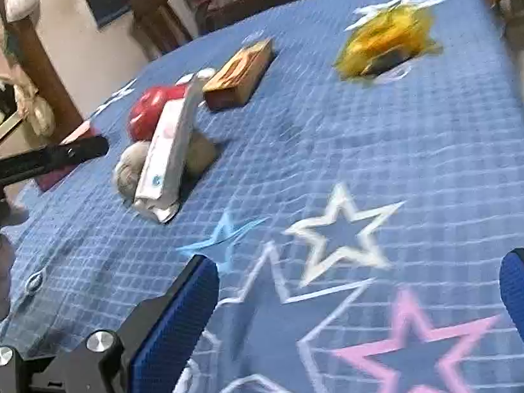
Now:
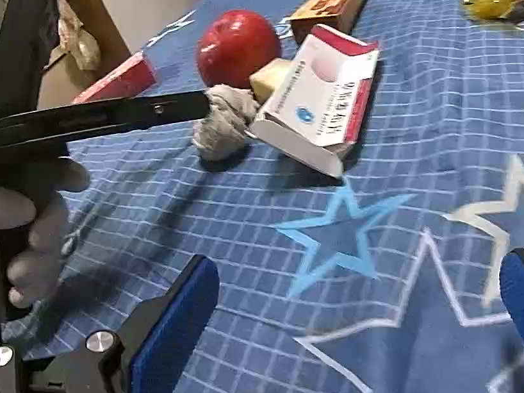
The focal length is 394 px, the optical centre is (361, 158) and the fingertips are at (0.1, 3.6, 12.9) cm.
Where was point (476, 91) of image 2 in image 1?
[325, 138]
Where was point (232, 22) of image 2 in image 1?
[153, 97]
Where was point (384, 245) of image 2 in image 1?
[239, 252]
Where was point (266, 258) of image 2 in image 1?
[172, 271]
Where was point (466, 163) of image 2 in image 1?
[304, 192]
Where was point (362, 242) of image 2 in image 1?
[228, 252]
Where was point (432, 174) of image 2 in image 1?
[282, 203]
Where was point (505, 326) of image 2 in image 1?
[312, 301]
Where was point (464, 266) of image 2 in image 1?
[289, 262]
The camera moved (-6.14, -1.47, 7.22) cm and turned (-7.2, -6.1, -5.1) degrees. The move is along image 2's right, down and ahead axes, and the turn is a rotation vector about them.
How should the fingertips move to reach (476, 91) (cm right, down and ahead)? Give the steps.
Same point in image 1: (325, 138)
Lens distortion: small
Without the rotation = (325, 138) rotated by (7.2, 6.1, 5.1) degrees = (371, 87)
Parallax in x = 371 - 476 = -105 px
Pixels from centre = 371 - 361 = 10 px
Depth = (focal length * move right - pixels from centre * move ahead) / parallax = (394 * (-6.14) - 10 * 7.22) / (-105) = (-2419.16 - 72.2) / (-105) = -2491.36 / (-105) = 23.7 cm
Right of the camera ~ 7.2 cm
Down from the camera ~ -4.2 cm
Offset = (right, down, depth) - fingertips = (7.2, -4.2, 23.7) - (0.1, 3.6, 12.9) = (7.1, -7.8, 10.8) cm
If I closed now, would that point be between the fingertips? no
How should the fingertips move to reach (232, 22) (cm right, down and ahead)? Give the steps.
Same point in image 1: (153, 97)
Lens distortion: too large to triangulate
Estimated depth ~ 29.4 cm
Right of the camera ~ -10.5 cm
Down from the camera ~ -11.1 cm
Offset = (right, down, depth) - fingertips = (-10.5, -11.1, 29.4) - (0.1, 3.6, 12.9) = (-10.6, -14.7, 16.5) cm
If I closed now, would that point be between the fingertips? no
